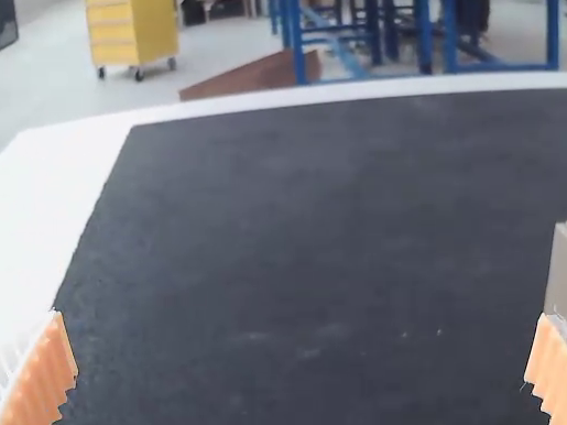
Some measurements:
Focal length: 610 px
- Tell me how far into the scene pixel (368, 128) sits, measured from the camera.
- 83.4 cm
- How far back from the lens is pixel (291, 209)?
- 62.2 cm
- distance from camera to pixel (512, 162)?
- 68.9 cm
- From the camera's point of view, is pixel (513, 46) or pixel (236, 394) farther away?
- pixel (513, 46)
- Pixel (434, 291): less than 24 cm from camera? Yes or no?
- no
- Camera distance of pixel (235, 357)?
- 41.9 cm
